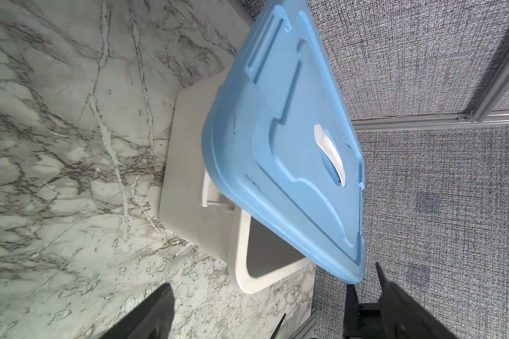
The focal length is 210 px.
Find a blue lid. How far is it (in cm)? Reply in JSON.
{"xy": [283, 157], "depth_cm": 17.7}
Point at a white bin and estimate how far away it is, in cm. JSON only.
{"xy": [197, 213], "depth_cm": 22.3}
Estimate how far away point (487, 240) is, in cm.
64.3
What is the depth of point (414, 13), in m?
0.403
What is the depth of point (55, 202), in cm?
20.1
